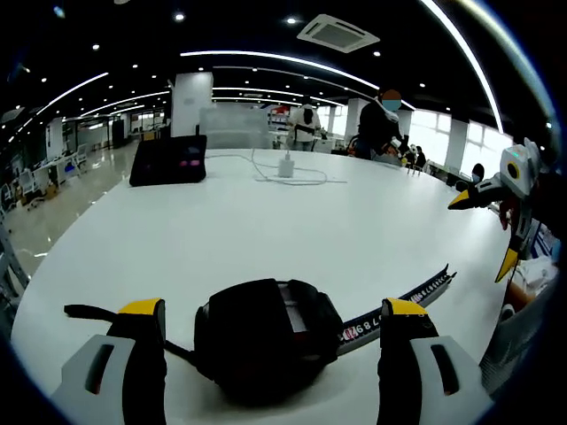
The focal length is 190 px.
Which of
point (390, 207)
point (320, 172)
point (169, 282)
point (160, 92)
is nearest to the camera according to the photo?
point (169, 282)

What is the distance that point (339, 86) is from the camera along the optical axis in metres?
4.309

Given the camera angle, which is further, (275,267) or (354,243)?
(354,243)

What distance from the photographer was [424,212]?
457mm

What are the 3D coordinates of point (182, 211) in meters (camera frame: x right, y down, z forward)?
(-0.184, -0.008, 0.328)

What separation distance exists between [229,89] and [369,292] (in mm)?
6799

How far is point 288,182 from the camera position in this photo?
53.2cm

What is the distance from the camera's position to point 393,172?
1.029 m

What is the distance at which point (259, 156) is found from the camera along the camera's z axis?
2.868ft

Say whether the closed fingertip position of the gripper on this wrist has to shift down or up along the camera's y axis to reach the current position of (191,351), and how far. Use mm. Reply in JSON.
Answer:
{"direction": "down", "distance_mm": 50}

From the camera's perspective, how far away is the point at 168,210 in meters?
0.324

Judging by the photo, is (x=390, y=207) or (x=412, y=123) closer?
(x=390, y=207)

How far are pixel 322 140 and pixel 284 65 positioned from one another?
269.4 cm

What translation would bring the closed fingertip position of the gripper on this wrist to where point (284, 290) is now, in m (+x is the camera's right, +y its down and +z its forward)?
(-0.001, -0.023, -0.033)

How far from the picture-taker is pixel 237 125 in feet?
3.476

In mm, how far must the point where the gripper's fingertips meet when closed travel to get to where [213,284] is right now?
108

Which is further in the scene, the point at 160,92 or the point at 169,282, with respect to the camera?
the point at 160,92

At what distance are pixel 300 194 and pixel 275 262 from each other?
261mm

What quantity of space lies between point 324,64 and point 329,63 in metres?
0.121

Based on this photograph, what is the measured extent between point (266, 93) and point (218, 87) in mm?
1634

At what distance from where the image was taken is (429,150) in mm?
4003

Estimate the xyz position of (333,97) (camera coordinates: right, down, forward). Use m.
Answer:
(1.913, -4.114, 5.452)

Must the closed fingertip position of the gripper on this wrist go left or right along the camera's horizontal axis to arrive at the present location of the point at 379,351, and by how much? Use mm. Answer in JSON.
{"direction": "right", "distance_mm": 93}

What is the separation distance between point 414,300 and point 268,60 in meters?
5.371

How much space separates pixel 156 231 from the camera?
0.847 feet

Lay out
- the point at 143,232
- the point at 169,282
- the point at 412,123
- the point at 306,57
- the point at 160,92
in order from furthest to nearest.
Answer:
the point at 412,123 > the point at 160,92 > the point at 306,57 > the point at 143,232 > the point at 169,282

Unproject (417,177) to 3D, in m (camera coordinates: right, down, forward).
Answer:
(1.005, -0.272, 1.068)
